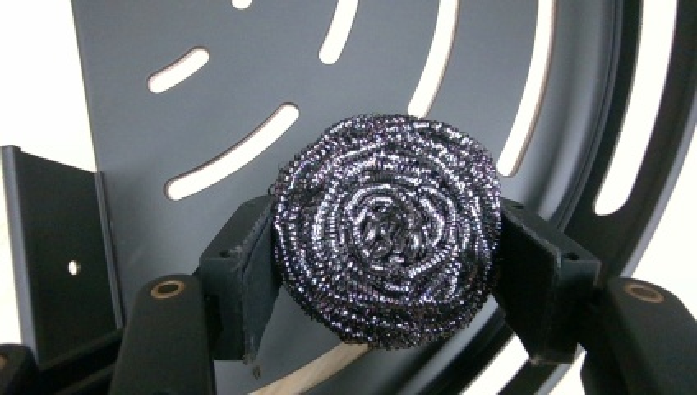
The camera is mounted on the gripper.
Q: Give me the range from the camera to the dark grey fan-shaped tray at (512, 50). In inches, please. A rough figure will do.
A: Roughly 6 inches.
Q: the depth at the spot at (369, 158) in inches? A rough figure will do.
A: Roughly 3 inches.
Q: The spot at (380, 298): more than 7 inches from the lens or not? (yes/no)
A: No.
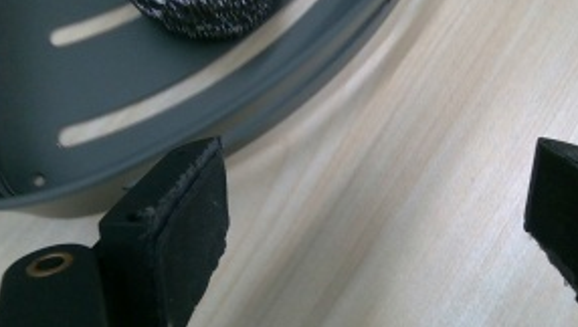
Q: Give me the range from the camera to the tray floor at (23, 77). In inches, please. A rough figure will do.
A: Roughly 7 inches.
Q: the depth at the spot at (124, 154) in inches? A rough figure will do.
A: Roughly 7 inches.
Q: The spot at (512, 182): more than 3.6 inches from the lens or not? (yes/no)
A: Yes.
